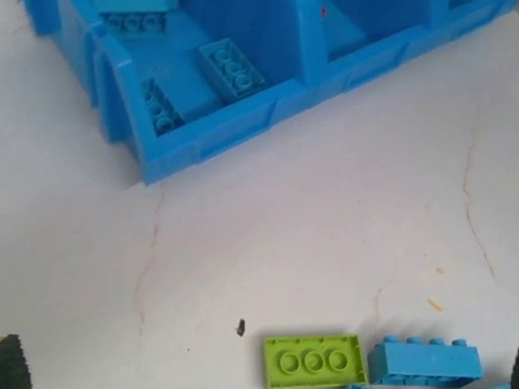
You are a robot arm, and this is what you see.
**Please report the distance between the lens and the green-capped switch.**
not visible

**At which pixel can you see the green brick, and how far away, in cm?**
[314, 361], 32.6 cm

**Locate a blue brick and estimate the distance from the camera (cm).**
[424, 361], 31.5 cm

